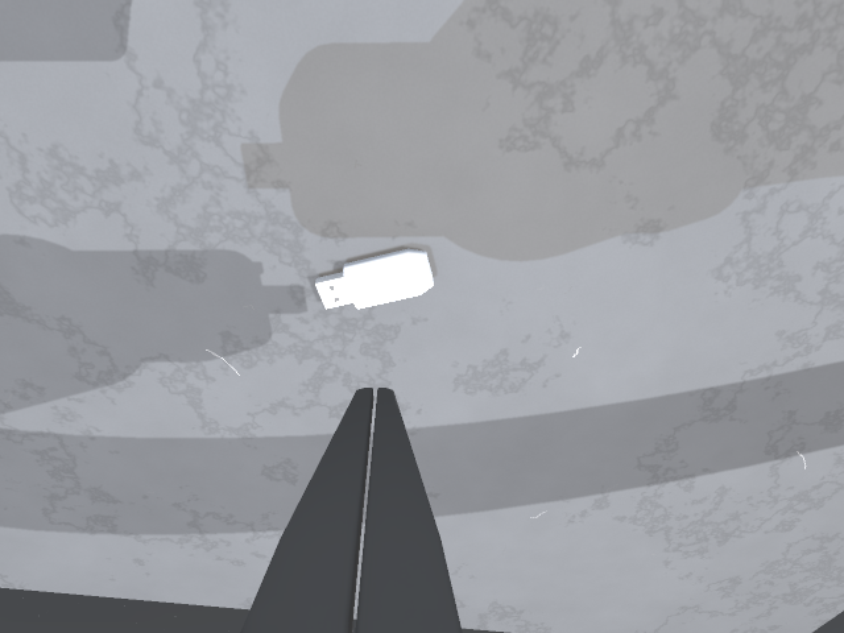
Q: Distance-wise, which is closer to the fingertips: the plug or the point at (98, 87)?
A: The plug
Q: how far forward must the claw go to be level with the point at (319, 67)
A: ~8.4 cm
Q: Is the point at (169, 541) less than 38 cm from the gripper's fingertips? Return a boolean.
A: True
